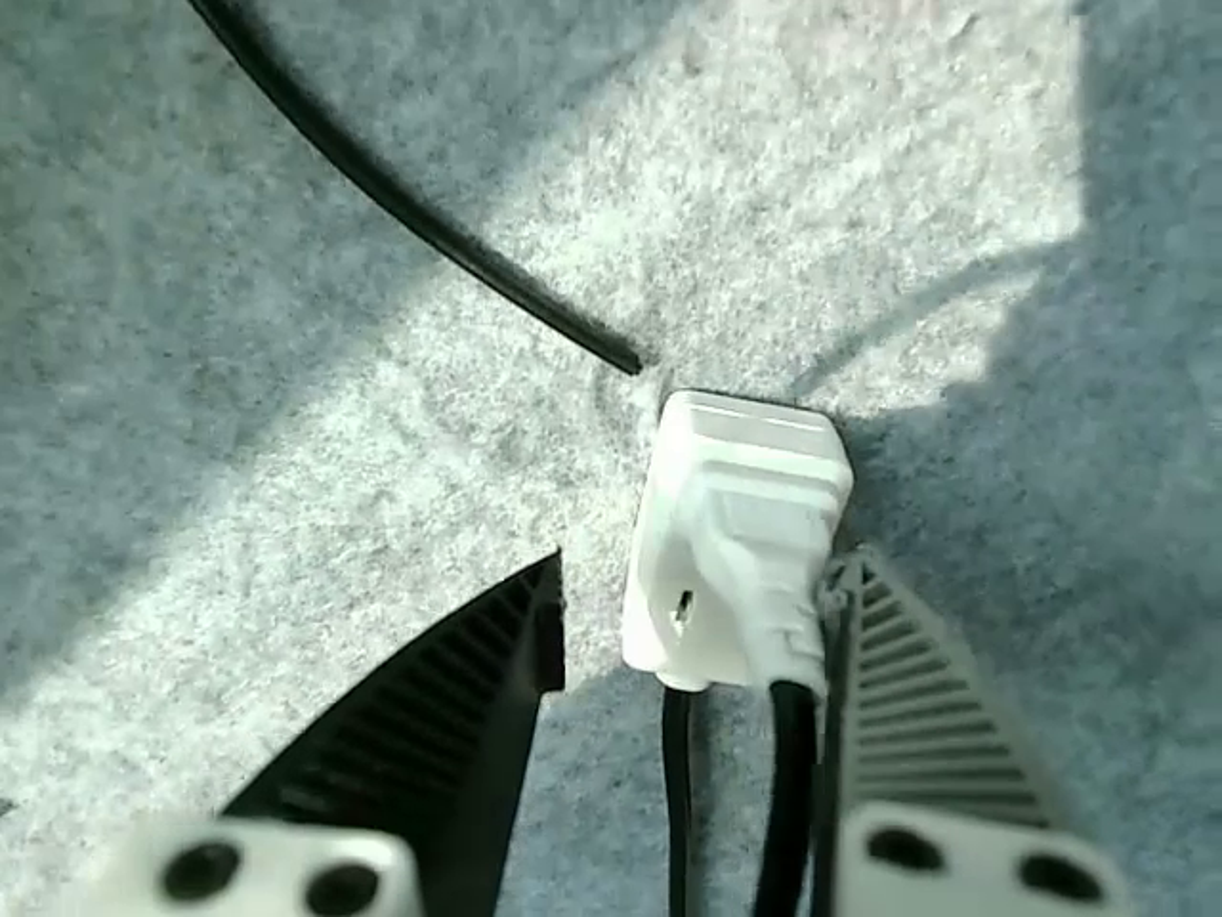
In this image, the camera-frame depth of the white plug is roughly 5.2 in.
